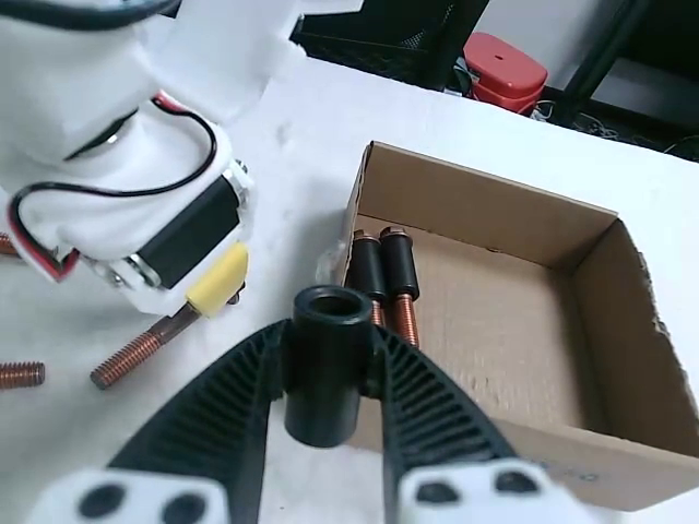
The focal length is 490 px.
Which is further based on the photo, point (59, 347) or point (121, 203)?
point (59, 347)

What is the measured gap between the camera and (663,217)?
1.177 ft

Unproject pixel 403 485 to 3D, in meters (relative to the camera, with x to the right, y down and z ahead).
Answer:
(0.009, 0.036, 0.078)

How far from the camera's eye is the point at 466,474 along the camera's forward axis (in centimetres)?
8.0

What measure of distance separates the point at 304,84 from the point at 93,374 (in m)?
0.265

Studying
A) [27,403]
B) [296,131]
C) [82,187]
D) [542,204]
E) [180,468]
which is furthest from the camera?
[296,131]

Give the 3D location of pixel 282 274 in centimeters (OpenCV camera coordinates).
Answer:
(-3.2, 1.0, 25.3)

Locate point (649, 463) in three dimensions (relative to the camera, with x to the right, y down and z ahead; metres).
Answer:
(0.109, 0.075, 0.177)

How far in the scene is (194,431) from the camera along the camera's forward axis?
91 millimetres

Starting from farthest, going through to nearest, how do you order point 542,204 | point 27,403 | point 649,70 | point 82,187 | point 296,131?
point 649,70 > point 296,131 > point 542,204 > point 27,403 > point 82,187

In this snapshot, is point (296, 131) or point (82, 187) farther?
point (296, 131)

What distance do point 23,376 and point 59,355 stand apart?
0.017 metres

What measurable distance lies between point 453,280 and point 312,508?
0.140 m

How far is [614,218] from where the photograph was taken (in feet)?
0.886

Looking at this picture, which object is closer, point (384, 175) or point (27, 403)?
point (27, 403)

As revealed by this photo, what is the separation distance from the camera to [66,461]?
17.6 cm

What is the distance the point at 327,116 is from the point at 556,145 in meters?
0.186

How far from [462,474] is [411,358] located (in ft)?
0.122

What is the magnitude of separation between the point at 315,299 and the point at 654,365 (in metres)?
0.177

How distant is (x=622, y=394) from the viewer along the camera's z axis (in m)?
0.234

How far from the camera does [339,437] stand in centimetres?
12.7

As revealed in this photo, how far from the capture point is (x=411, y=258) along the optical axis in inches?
10.09

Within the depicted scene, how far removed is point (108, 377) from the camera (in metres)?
0.192
